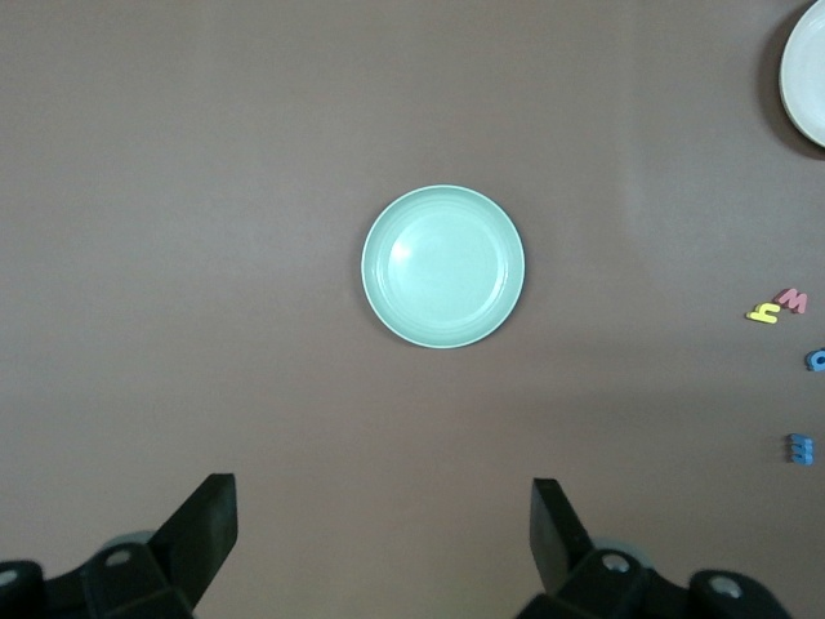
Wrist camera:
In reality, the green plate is 20.1cm wide.
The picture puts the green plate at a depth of 62.6cm.
